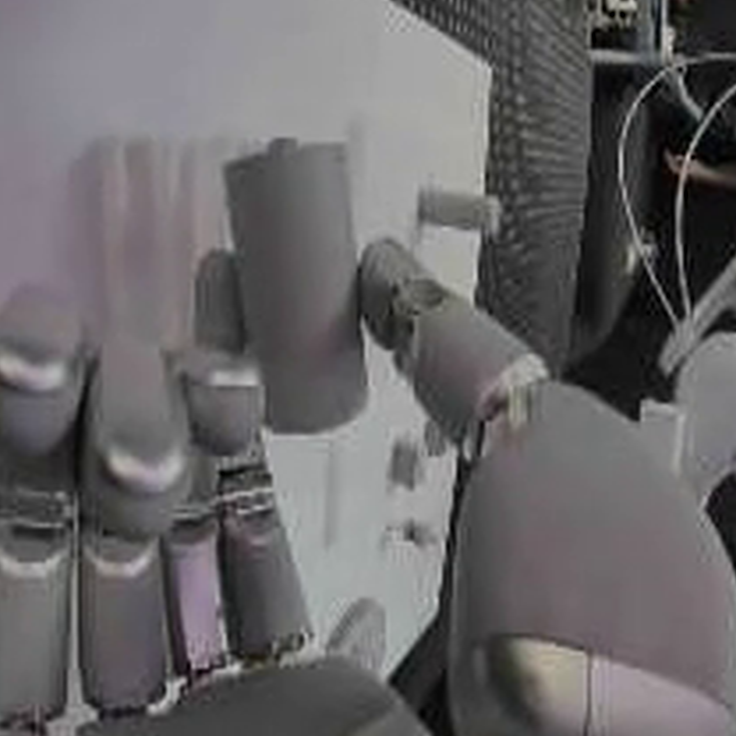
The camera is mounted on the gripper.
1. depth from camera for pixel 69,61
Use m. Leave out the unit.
0.104
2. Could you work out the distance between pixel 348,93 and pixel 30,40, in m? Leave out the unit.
0.133
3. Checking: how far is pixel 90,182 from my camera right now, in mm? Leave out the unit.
117
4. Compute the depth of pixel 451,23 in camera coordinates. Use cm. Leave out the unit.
26.5
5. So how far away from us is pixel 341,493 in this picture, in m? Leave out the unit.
0.253
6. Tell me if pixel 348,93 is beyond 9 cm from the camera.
Yep
